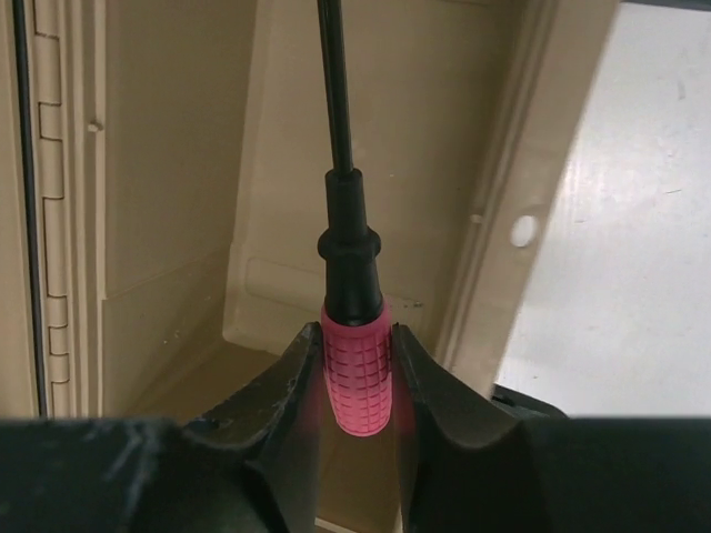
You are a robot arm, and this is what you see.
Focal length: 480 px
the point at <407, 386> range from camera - 0.094 meters
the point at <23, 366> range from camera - 0.279 meters
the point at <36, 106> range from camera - 0.237 meters
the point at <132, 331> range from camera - 0.319 meters
